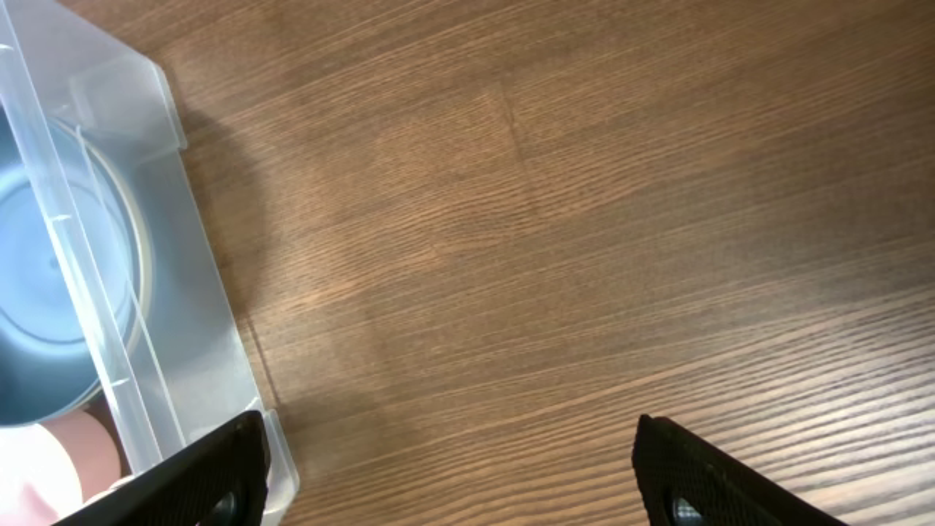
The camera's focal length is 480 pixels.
**Quick check: is the hand left or right of the container seen at <85, 97> in the frame?**
right

**To avoid the container seen at <85, 97>, does the gripper need to move down or up in the image?**
down

**In this image, should the gripper shift left or right to narrow the gap between itself and the light blue bowl seen at <50, 382>?**
left

**Up or down in the image: which way must the light blue bowl seen at <50, 382> move to reach the container seen at <85, 97>?**
up

